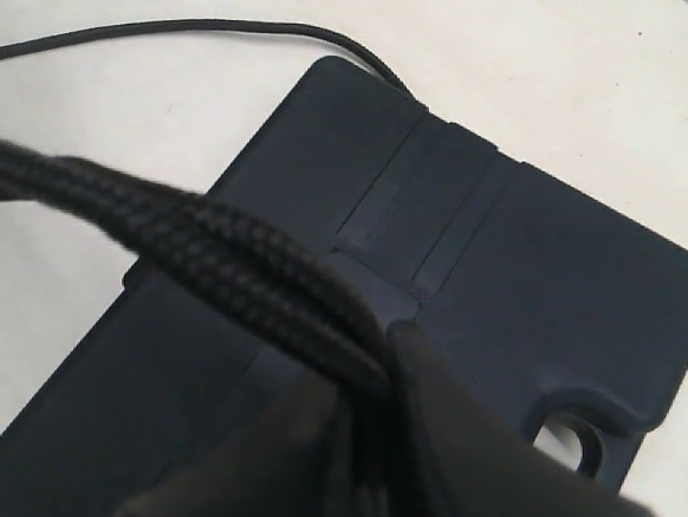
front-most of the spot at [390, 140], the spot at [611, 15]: the spot at [390, 140]
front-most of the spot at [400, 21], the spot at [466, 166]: the spot at [466, 166]
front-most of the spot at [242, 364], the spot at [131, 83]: the spot at [242, 364]
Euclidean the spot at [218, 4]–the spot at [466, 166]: 20.9 centimetres
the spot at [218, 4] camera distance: 36.6 centimetres
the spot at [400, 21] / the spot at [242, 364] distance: 24.4 centimetres
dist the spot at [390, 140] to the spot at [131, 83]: 17.6 centimetres
